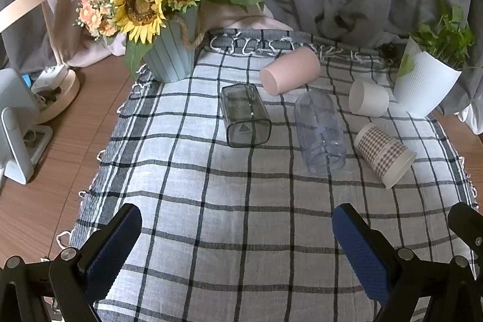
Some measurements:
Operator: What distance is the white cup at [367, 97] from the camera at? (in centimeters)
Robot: roughly 36.0 centimeters
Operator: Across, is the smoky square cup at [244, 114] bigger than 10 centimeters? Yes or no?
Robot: no
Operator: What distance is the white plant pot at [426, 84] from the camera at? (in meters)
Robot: roughly 0.340 meters
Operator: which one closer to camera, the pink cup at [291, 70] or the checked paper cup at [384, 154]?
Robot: the checked paper cup
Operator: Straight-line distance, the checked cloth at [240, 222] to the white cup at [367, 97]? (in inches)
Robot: roughly 11.8 inches
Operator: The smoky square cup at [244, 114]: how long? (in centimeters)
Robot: roughly 10.5 centimeters
